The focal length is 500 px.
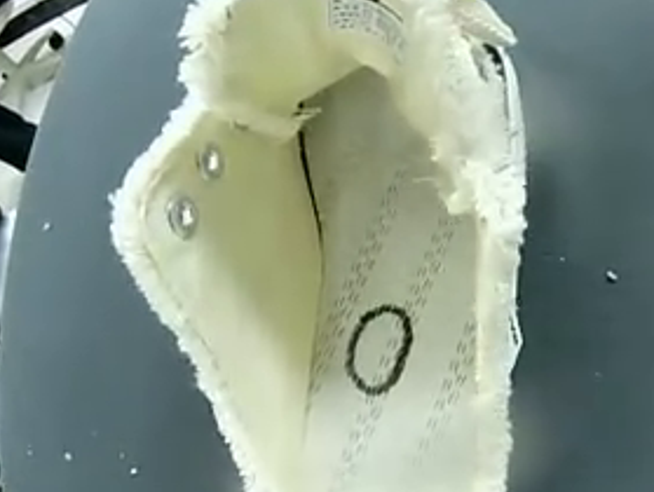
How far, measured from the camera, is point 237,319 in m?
0.14

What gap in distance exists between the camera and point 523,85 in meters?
0.21

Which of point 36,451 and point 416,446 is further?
point 36,451

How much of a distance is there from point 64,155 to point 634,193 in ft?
0.99

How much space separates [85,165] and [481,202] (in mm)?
240

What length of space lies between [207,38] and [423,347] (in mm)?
127

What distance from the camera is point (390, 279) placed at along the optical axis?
184 mm

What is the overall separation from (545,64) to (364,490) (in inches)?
8.08

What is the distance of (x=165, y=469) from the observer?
7.54 inches

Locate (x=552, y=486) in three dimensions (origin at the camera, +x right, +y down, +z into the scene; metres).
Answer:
(0.083, 0.089, 0.154)

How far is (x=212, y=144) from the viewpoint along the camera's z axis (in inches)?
5.11

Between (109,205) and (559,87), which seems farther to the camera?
(109,205)

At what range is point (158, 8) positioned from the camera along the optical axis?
0.29m

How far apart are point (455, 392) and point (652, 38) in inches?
8.45

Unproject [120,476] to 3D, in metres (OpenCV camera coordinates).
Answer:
(-0.101, 0.096, 0.196)

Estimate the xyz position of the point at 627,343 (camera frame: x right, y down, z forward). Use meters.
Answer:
(0.117, 0.034, 0.165)

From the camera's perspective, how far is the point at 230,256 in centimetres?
13.8

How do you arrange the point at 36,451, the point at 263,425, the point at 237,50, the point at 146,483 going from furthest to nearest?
the point at 36,451
the point at 146,483
the point at 263,425
the point at 237,50

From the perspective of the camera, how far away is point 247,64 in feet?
0.36

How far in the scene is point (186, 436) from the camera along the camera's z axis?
0.19 m

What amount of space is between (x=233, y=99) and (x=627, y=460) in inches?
7.23

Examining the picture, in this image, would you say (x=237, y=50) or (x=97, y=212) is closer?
(x=237, y=50)

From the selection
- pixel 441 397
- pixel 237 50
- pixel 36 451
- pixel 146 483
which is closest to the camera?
pixel 237 50
